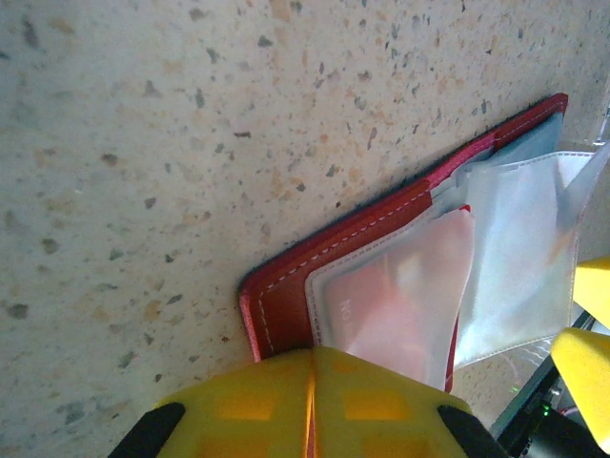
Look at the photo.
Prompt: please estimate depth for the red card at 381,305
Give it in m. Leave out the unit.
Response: 0.098

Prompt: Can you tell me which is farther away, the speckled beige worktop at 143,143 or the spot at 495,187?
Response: spot at 495,187

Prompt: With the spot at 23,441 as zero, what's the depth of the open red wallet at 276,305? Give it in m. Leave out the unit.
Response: 0.023

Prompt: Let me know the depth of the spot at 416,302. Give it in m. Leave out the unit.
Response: 0.107

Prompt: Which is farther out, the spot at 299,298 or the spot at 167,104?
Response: spot at 299,298

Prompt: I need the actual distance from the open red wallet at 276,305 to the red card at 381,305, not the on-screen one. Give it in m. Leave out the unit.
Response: 0.033

